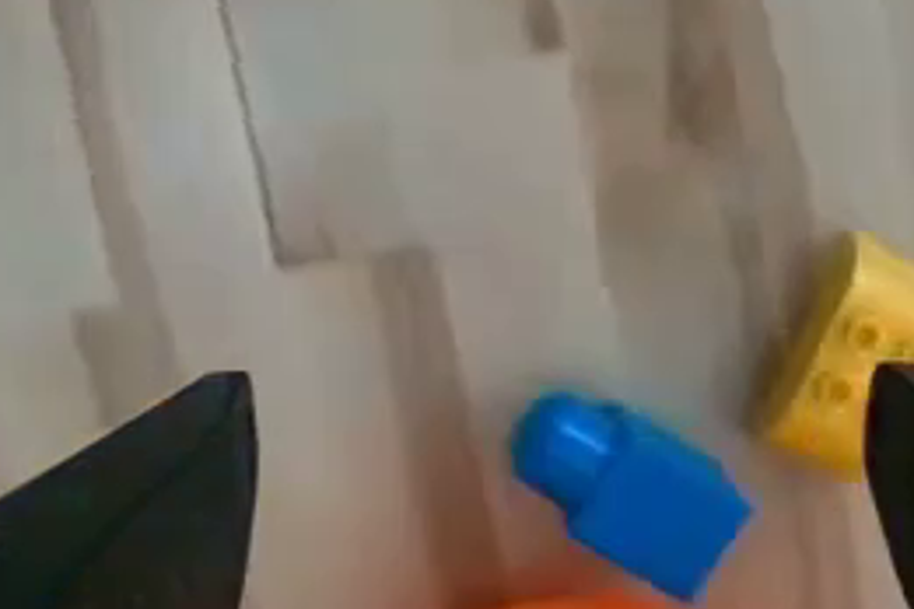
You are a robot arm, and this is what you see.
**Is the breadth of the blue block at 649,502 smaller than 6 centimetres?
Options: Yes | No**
Yes

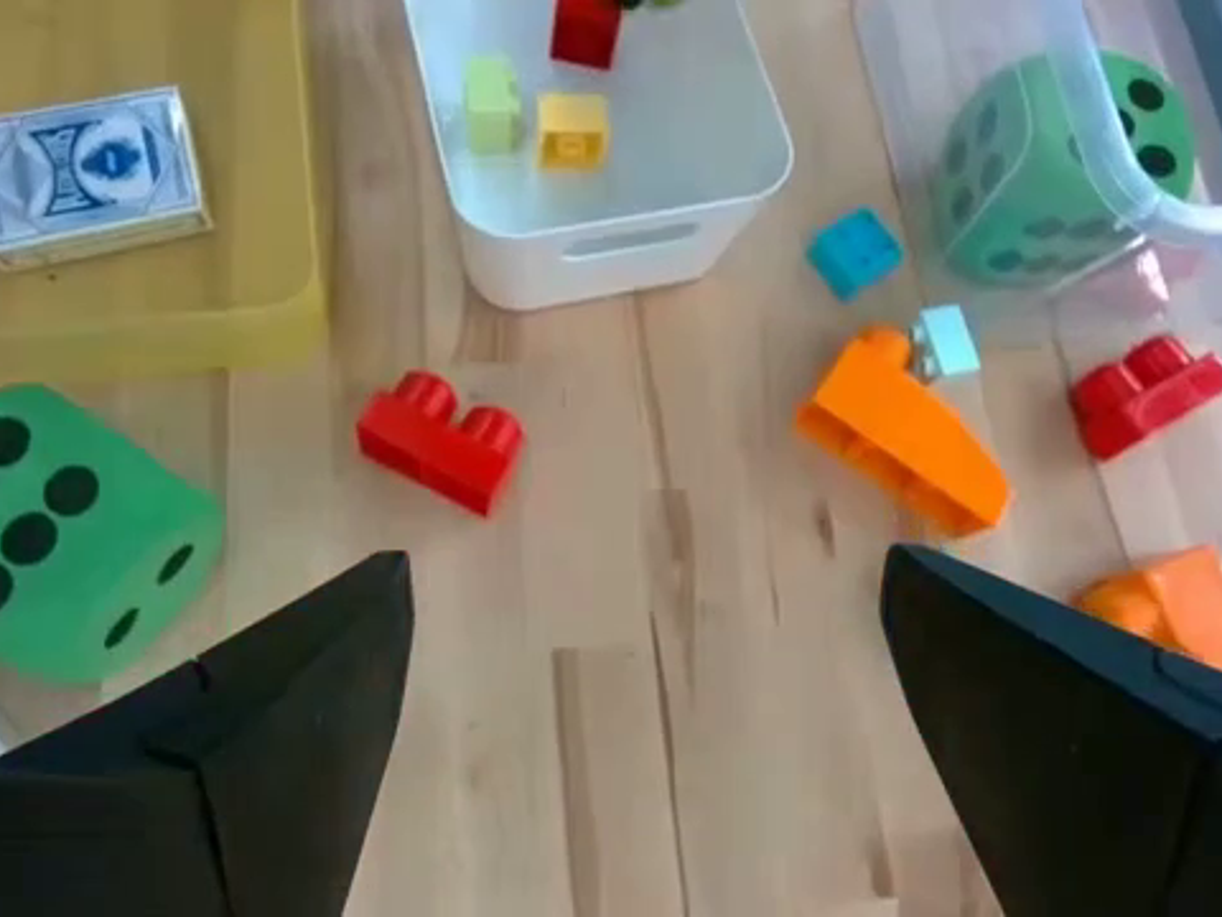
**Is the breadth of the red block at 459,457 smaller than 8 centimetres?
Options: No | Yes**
Yes

